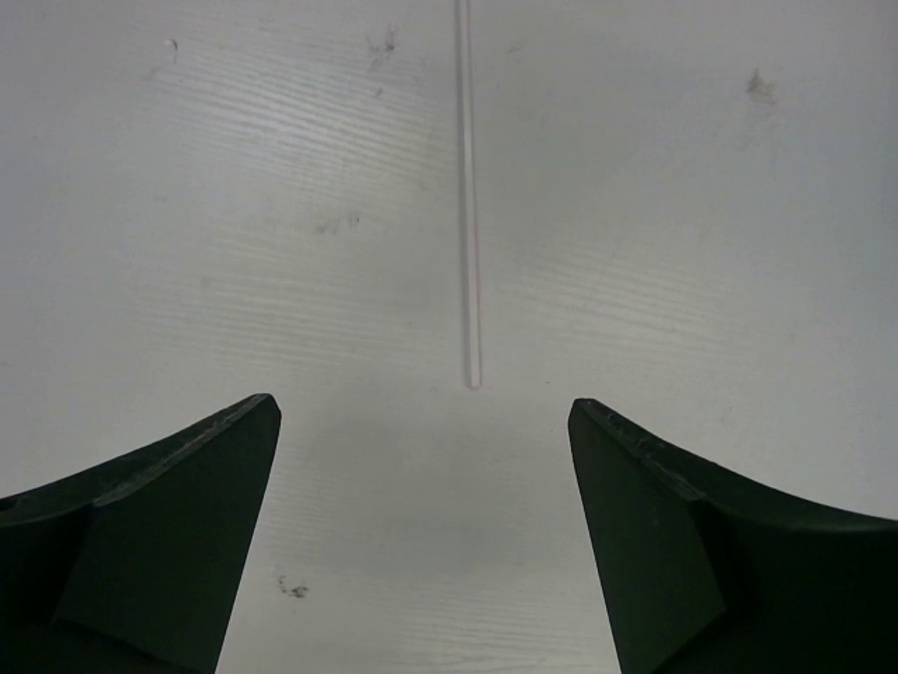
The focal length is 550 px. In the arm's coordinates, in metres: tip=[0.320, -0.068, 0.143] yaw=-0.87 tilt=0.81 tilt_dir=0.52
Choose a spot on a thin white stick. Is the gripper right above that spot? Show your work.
Thin white stick: at (466, 77)
Going straight down, the gripper lands at: (386, 356)
Error right in the picture ≈ 0.038 m
Error up in the picture ≈ 0.134 m
Picture right, in the arm's axes = (cos(yaw), sin(yaw)) = (cos(-0.87), sin(-0.87)) = (0.645, -0.764)
Picture up, in the arm's axes = (-sin(yaw), cos(yaw)) = (0.764, 0.645)
Move = error right * picture right + error up * picture up = 0.038 * (0.645, -0.764) + 0.134 * (0.764, 0.645) = (0.127, 0.057) m
Target = tip + move = (0.320, -0.068) + (0.127, 0.057) = (0.447, -0.011) m
Distance to move = sqrt(0.127^2 + 0.057^2) = 0.139 m
Lined up (within 0.02 m)? 0.139 >= 0.02, so no
